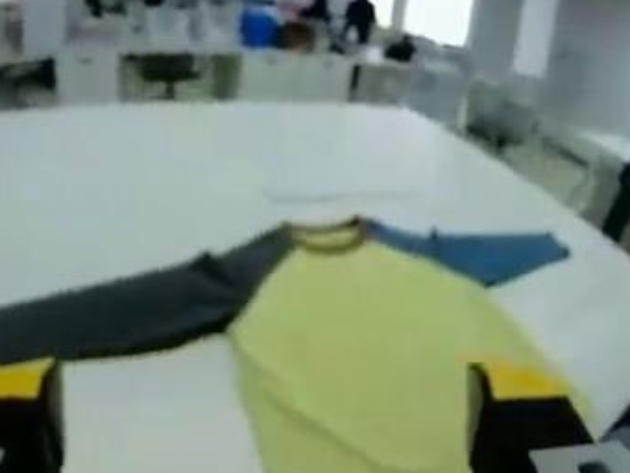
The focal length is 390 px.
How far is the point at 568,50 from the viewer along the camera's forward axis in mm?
3666

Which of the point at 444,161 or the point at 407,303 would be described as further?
the point at 444,161

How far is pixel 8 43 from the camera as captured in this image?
1.691 m

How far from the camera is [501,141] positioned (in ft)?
10.984

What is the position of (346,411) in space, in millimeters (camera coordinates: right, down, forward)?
(33, 162, 340)

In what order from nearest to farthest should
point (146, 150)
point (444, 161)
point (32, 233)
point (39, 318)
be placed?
point (39, 318), point (32, 233), point (146, 150), point (444, 161)

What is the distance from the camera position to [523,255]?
2.065 ft

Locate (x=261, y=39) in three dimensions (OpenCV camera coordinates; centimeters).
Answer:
(-33.4, -131.4, 238.5)

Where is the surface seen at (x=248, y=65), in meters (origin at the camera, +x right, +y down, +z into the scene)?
(-0.405, -1.081, 2.303)

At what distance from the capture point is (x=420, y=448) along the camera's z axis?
315 mm

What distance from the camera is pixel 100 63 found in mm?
1924

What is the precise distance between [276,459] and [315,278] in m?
0.249

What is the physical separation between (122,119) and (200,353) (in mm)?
761

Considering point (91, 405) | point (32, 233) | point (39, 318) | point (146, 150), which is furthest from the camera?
point (146, 150)

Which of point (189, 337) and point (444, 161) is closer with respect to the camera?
point (189, 337)

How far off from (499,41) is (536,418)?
4.744 m

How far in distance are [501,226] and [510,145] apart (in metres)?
3.132

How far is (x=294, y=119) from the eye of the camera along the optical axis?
1068mm

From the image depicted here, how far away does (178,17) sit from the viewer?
2.035m

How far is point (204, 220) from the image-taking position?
0.566 metres

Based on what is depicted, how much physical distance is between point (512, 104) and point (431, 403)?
3599mm

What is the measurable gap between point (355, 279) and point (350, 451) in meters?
0.242

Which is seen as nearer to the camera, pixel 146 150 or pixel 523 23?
pixel 146 150
